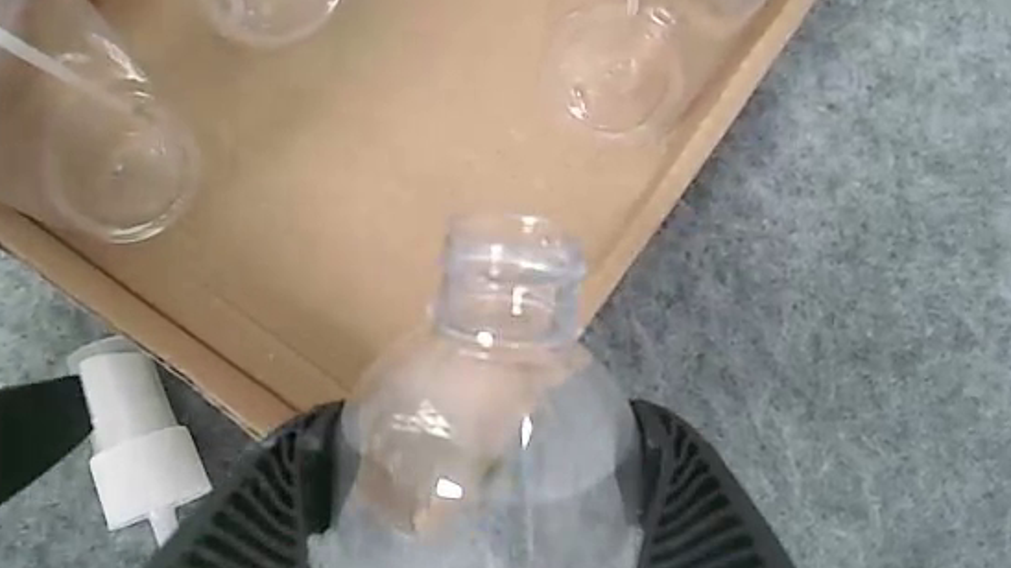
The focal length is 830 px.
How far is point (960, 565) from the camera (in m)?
0.212
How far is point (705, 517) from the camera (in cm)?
10.8
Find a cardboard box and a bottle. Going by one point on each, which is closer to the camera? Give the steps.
Cardboard box: pixel (382, 128), depth ≈ 22.0 cm
Bottle: pixel (476, 561), depth ≈ 12.4 cm
Compare the depths: 12.4 < 22.0
Answer: bottle
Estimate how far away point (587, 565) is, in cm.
12.6
